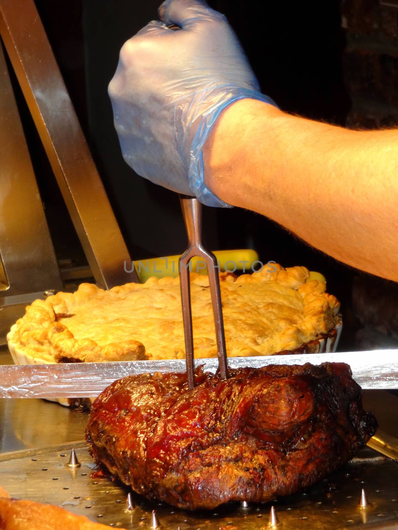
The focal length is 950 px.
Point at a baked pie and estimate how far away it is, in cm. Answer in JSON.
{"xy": [161, 328], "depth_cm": 74.0}
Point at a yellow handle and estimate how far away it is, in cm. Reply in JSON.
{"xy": [197, 264], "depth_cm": 92.0}
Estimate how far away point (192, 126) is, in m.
0.539
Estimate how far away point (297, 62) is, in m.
1.242
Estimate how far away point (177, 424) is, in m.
0.545
